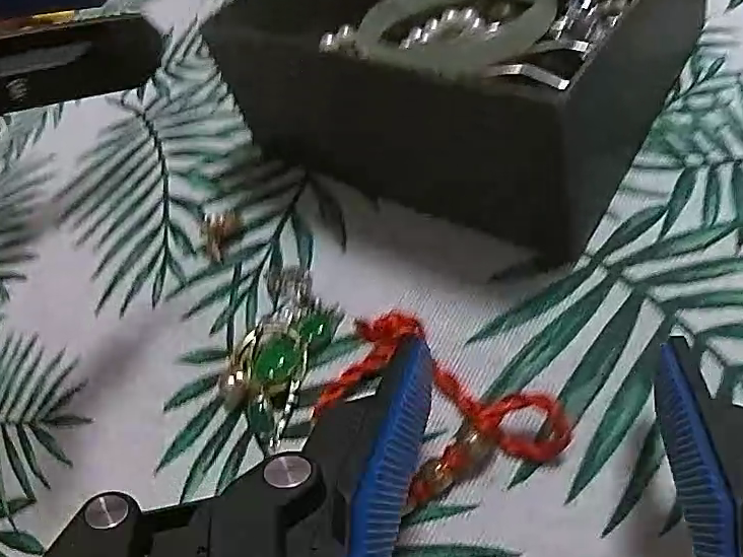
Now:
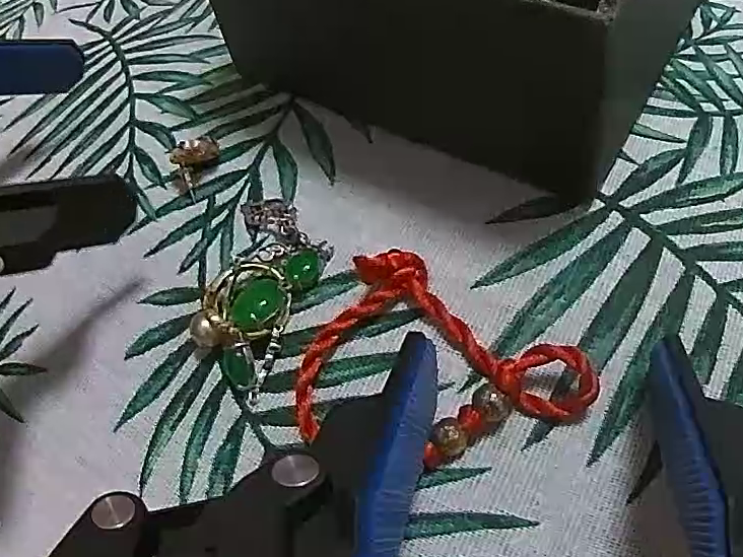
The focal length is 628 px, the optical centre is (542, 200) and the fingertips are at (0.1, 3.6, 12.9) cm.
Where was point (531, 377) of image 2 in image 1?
[516, 423]
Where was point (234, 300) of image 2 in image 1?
[257, 359]
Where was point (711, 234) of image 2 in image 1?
[690, 285]
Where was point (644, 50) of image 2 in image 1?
[620, 114]
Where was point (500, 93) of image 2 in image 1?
[483, 168]
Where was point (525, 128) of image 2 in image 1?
[508, 197]
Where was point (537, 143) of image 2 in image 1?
[521, 210]
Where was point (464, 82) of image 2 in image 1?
[451, 159]
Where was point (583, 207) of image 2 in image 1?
[570, 264]
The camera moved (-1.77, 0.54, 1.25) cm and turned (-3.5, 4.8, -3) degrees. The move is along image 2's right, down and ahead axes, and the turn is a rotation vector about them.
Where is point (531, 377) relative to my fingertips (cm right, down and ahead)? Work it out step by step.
Same point in image 1: (516, 423)
Lens distortion: small
Without the rotation = (516, 423) rotated by (3.5, -4.8, 3) degrees = (453, 379)
Disparity in x = 453 − 531 = -78 px
Pixels from centre = 453 − 542 = -89 px
Depth = (focal length × move right − pixels from centre × move ahead) ÷ disparity = (628 × (-1.77) − (-89) × 1.25) ÷ (-78) = (-1111.56 − (-111.25)) ÷ (-78) = -1000.31 ÷ (-78) = 12.8 cm
Right of the camera = (x − centre x) × depth ÷ focal length = (531 − 542) × 12.8 ÷ 628 = -0.2 cm
Down from the camera = (y − centre y) × depth ÷ focal length = (377 − 200) × 12.8 ÷ 628 = 3.6 cm
Offset = (right, down, depth) − fingertips = (-0.2, 3.6, 12.8) − (0.1, 3.6, 12.9) = (-0.3, 0.0, -0.1) cm
Is that point where the fingertips would close? yes
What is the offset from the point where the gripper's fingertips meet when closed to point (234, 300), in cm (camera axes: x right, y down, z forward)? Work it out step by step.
Same point in image 1: (257, 359)
Lens distortion: too large to triangulate
Depth ≈ 13.0 cm
Right of the camera ≈ -7.1 cm
Down from the camera ≈ 2.3 cm
Offset = (right, down, depth) − fingertips = (-7.1, 2.3, 13.0) − (0.1, 3.6, 12.9) = (-7.2, -1.3, 0.1) cm
Is that point where the fingertips would close? no
